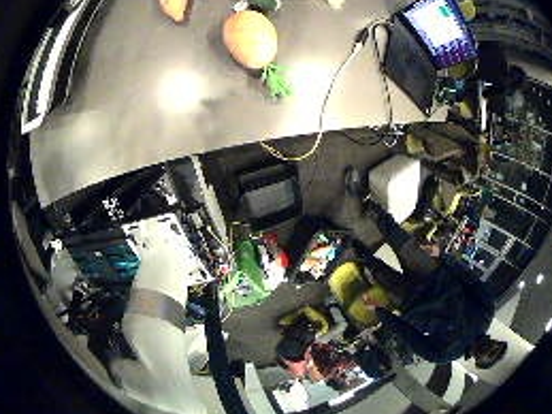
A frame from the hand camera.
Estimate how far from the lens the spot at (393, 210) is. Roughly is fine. Around 46 inches.
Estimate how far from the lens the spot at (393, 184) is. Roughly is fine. Around 40 inches.
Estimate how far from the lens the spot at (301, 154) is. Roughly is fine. Around 40 inches.
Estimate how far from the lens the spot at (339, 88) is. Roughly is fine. Around 11 inches.
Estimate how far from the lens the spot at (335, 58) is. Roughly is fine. Around 10 inches.
